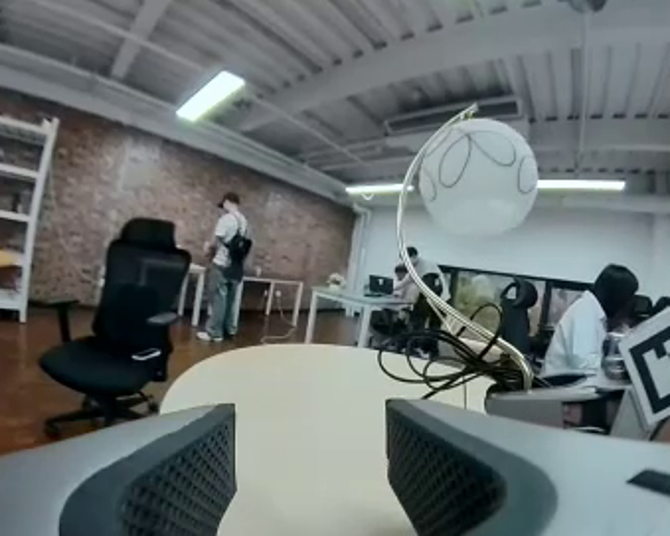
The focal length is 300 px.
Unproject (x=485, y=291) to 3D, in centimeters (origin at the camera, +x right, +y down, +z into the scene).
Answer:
(291.5, 47.4, 552.9)

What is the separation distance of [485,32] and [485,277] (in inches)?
180.32

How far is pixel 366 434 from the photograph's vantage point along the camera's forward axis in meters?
0.560

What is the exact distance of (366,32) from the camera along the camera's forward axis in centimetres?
218.0

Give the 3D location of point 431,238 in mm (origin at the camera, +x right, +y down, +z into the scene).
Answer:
(1986, -598, 5990)

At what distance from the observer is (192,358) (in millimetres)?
2687

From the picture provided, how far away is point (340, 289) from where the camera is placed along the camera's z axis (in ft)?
11.774

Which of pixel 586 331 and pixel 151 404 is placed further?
pixel 151 404

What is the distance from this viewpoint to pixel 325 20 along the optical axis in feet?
6.777

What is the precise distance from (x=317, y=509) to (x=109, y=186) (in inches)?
162.81

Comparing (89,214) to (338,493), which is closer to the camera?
(338,493)

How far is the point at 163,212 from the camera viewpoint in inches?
145.61

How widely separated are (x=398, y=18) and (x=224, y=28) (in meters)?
1.565

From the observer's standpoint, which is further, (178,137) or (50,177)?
(178,137)

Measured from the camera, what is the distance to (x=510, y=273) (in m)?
5.093

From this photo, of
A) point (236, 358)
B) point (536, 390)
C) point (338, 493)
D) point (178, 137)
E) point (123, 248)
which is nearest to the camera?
point (536, 390)

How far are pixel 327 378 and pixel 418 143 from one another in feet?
11.407

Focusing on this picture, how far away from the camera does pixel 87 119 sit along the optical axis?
2.707 metres

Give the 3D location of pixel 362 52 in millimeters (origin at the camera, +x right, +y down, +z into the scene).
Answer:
(291, -2040, 2453)

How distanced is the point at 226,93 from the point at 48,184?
7.944 ft

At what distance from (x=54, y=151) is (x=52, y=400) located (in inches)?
115.38

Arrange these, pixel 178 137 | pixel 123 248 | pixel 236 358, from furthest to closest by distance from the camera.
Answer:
pixel 178 137 > pixel 123 248 > pixel 236 358

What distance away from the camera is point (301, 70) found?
283.4 centimetres
